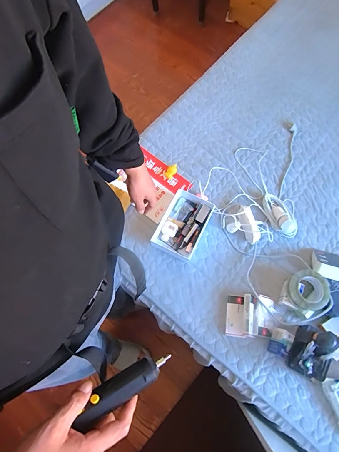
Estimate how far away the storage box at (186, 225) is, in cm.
100.5
